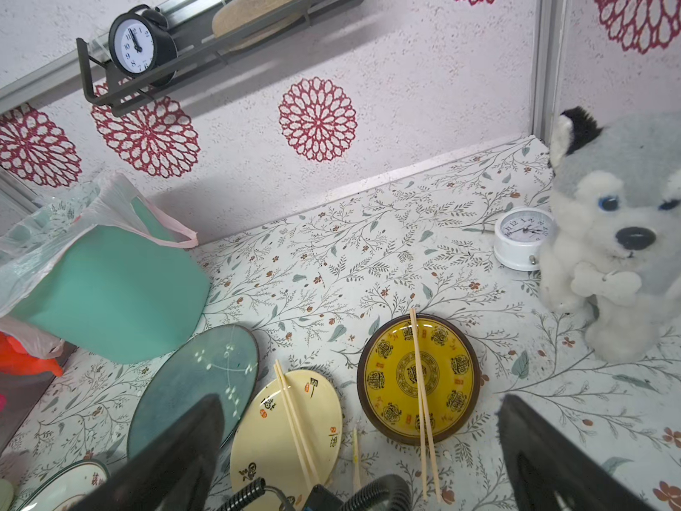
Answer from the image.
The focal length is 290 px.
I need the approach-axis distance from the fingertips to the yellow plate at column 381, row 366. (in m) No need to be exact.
around 0.22 meters
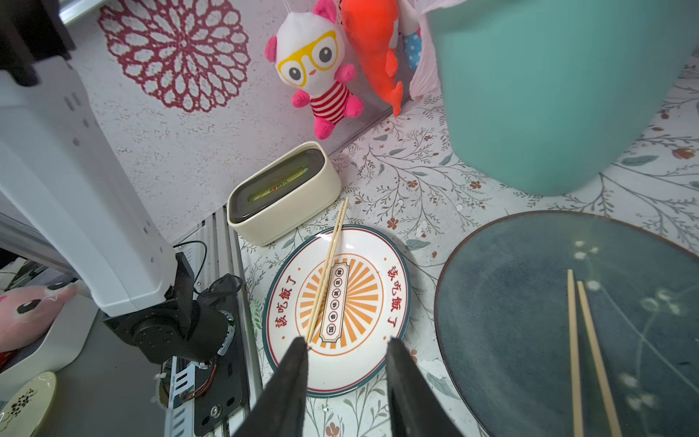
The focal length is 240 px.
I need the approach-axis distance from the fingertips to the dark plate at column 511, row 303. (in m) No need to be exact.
around 0.12 meters
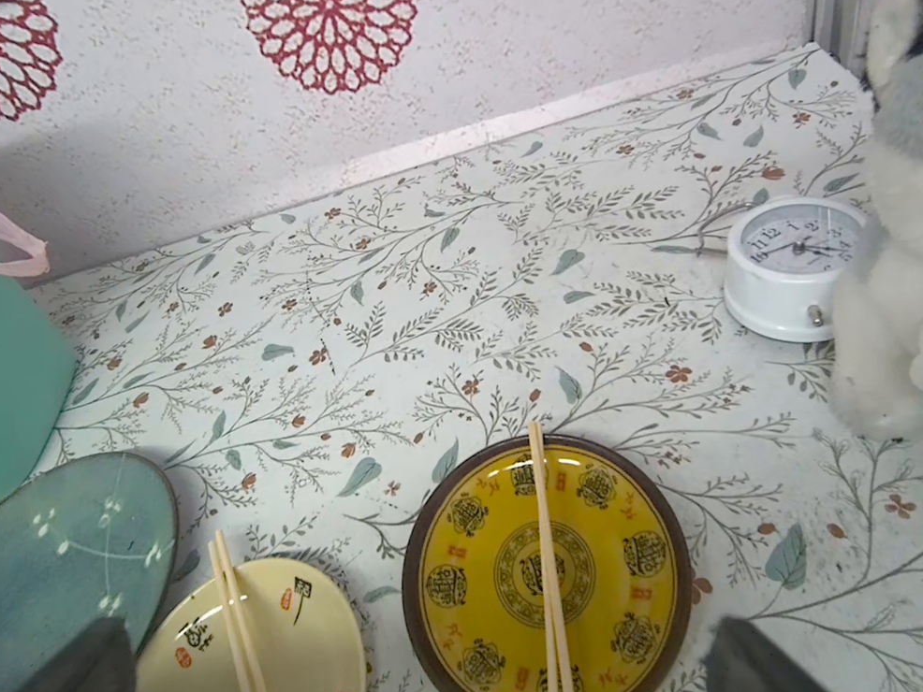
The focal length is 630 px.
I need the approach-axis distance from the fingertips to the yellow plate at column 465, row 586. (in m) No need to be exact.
around 0.19 meters
